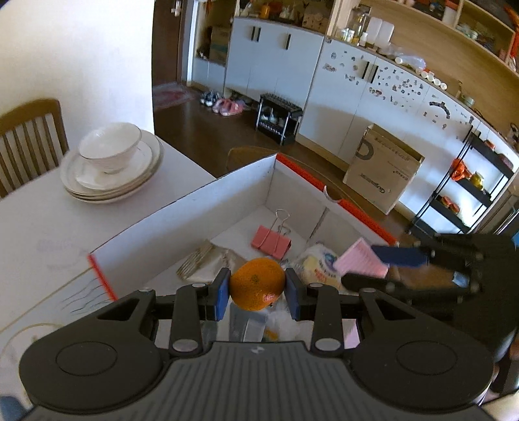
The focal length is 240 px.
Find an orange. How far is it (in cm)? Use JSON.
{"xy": [257, 283], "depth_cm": 12.3}
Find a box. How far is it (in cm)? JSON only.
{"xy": [182, 207], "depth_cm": 27.1}
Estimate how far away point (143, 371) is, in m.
0.045
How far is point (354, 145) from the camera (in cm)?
166.0
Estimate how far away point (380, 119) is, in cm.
143.6
